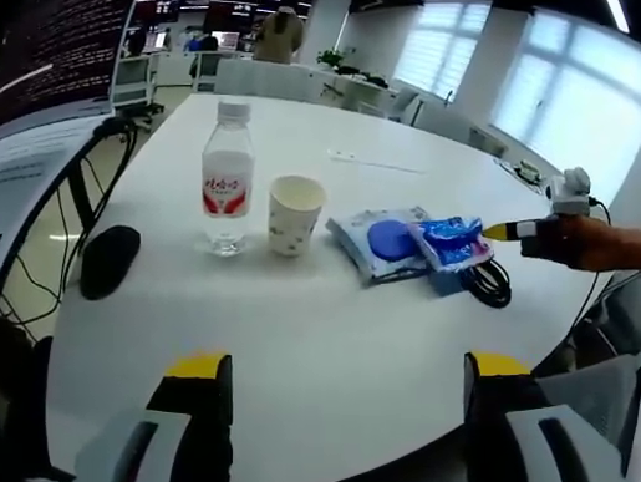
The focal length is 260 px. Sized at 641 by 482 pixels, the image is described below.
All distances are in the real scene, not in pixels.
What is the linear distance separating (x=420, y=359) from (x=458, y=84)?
3.793 m

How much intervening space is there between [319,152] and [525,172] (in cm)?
153.7

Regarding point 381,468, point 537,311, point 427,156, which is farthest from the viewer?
point 427,156

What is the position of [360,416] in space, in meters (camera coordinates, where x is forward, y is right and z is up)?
(0.190, 0.031, -0.152)

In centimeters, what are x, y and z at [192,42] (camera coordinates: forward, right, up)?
(342.8, -251.4, 363.1)

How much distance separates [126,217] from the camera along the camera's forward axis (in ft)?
0.987

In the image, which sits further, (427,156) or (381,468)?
(427,156)

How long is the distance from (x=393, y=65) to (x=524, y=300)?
195.74 inches

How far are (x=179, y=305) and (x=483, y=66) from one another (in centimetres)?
376.9

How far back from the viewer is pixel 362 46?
4724 mm

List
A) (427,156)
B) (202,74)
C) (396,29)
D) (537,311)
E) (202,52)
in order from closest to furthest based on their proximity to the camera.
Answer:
(537,311)
(427,156)
(202,52)
(202,74)
(396,29)

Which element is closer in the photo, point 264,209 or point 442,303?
point 442,303

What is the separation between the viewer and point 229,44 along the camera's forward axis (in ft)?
7.864

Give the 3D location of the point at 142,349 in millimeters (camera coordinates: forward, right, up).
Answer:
(186, -167, -97)

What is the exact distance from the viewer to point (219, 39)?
230.5 centimetres

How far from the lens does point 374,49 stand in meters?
4.380

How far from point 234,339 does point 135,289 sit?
0.415 feet

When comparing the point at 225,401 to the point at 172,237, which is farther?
the point at 172,237

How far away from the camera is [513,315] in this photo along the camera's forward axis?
0.323 m

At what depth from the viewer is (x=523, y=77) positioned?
1.849 meters

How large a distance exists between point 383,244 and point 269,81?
1027 mm

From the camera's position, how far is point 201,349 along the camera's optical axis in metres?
0.207

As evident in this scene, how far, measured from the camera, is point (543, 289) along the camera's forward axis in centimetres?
40.0
